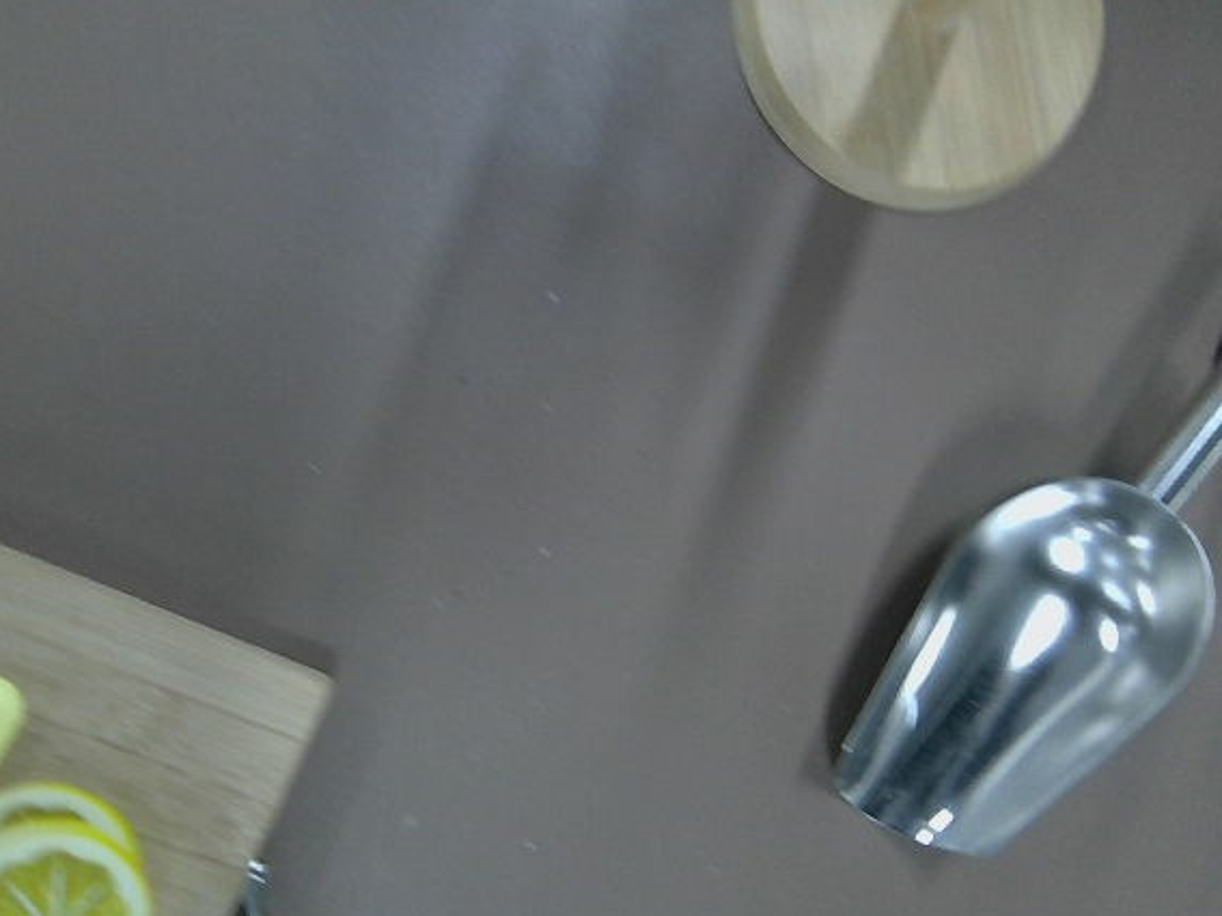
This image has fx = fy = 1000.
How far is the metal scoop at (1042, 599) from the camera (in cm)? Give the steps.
Actual size ≈ 9.4 cm
Endpoints: (977, 528), (1151, 717)
Size in the image = √((1151 - 977)² + (717 - 528)²) = 257 px
Depth = focal length · actual size / size in the image = 1000 · 9.4 / 257 = 36.6 cm
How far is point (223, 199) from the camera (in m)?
0.338
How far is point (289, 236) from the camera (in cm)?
34.1
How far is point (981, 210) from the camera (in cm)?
38.5
